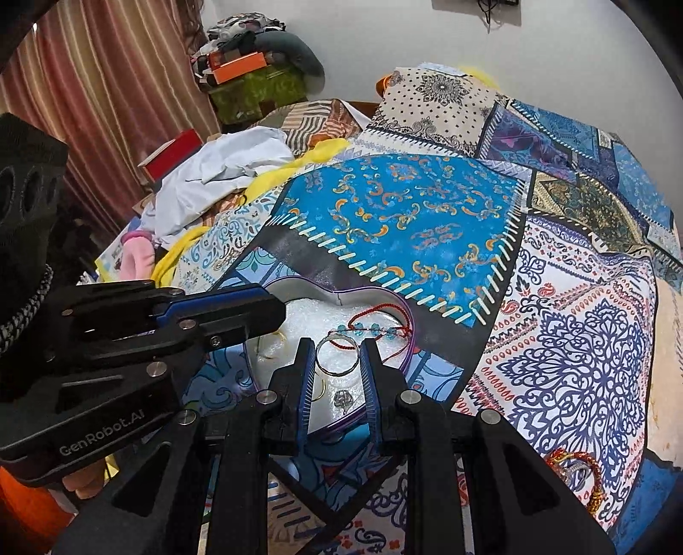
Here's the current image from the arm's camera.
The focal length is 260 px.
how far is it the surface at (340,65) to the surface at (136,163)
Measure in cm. Roughly 136.4 cm in a straight line.
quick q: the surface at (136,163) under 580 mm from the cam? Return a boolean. False
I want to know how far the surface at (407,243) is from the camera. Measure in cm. 21.0 cm from the camera.
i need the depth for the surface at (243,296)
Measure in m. Looks like 0.119 m.
